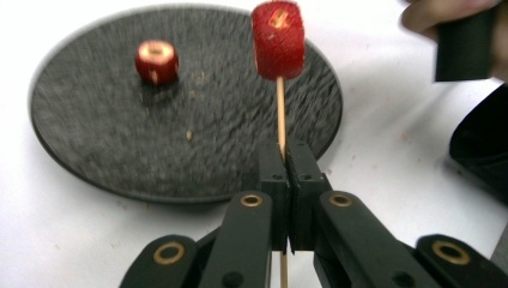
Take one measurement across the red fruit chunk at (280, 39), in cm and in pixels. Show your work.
Physical size ≈ 1.8 cm
Opposite edges: (255, 42), (303, 38)
Size in the image = √((303 - 255)² + (42 - 38)²) = 48 px
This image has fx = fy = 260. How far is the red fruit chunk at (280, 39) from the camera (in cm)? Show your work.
Depth = focal length × physical size / size in the image = 260 × 1.8 / 48 = 9.8 cm
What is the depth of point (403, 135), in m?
0.206
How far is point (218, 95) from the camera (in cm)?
19.6
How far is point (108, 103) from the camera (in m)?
0.171
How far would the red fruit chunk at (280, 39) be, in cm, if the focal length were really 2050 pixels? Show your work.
Depth = focal length × physical size / size in the image = 2050 × 1.8 / 48 = 76.9 cm
